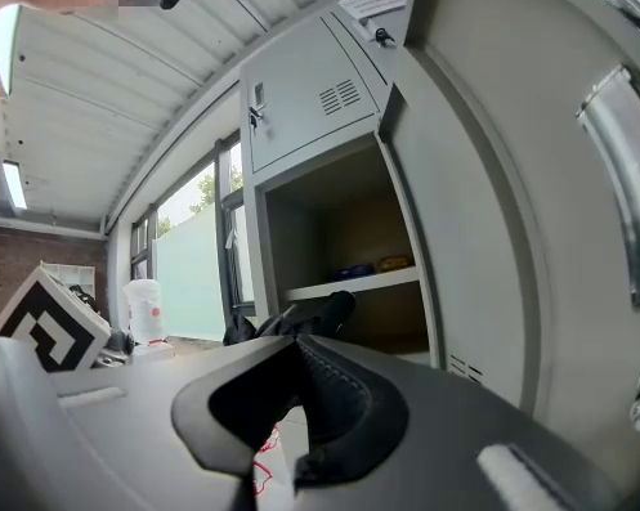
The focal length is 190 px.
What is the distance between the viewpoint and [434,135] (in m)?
0.139

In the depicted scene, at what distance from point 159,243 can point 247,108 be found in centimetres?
246.6

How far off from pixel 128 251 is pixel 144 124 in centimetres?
230.1

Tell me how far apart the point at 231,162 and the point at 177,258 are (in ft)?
3.827

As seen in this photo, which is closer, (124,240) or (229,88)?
(229,88)

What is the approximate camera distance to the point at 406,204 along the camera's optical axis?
0.744 ft

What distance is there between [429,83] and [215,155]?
1814 millimetres

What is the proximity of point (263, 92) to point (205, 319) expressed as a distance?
172.1 centimetres

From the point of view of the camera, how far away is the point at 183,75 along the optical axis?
93.7 cm

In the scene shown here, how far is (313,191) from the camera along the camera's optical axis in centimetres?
41.3

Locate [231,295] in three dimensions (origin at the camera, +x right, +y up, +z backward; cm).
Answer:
(-61.3, -28.7, -125.9)

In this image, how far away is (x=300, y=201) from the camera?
45.2 centimetres

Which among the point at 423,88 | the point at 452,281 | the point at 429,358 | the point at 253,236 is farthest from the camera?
the point at 429,358

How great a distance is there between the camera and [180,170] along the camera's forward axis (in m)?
1.687

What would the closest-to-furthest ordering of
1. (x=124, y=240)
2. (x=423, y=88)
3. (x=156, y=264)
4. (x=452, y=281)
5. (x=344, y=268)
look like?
(x=423, y=88)
(x=452, y=281)
(x=344, y=268)
(x=156, y=264)
(x=124, y=240)

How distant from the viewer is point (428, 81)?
0.365 feet

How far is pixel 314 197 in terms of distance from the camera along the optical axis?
1.489 feet

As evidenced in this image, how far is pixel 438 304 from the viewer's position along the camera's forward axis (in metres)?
0.210

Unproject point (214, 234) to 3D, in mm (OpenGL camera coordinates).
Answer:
(-867, 163, -1449)

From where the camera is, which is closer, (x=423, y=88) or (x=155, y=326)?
(x=423, y=88)

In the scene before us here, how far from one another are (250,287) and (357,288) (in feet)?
3.613

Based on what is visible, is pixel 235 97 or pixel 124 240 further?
pixel 124 240

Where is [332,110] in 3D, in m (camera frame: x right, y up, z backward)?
(0.027, 0.242, -0.277)
